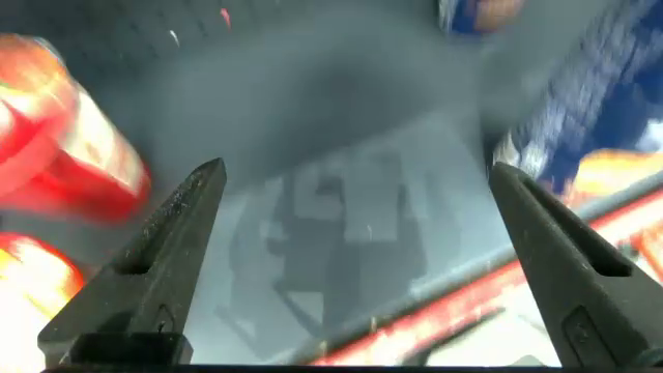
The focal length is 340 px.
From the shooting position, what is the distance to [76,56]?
0.895ft

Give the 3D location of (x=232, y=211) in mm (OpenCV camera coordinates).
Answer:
(-75, 15, 254)

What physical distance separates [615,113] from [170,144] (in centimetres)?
29.1

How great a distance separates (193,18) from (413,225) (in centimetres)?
25.2

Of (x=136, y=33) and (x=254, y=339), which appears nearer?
(x=254, y=339)

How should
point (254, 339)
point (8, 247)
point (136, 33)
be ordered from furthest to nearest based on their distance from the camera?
point (136, 33)
point (254, 339)
point (8, 247)

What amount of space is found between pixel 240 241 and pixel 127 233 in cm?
8.9

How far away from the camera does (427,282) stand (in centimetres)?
22.2

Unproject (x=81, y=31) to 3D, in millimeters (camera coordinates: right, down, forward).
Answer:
(-191, -122, 253)

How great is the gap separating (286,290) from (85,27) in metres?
0.248

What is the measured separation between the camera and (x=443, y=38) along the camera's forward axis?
0.970 feet

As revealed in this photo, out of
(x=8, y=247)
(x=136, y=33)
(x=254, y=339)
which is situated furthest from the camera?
(x=136, y=33)

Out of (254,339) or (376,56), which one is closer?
(254,339)

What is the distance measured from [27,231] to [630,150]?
1.257 feet

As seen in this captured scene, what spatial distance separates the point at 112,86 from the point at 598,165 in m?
0.365

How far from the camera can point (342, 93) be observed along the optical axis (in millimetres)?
284

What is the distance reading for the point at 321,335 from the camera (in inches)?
8.56

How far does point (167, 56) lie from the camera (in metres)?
0.307

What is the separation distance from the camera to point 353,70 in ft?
0.955

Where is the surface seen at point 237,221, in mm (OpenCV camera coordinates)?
(-70, 22, 251)

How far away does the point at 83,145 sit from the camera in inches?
7.80

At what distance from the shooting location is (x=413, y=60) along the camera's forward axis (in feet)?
0.950

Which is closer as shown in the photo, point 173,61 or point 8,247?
point 8,247
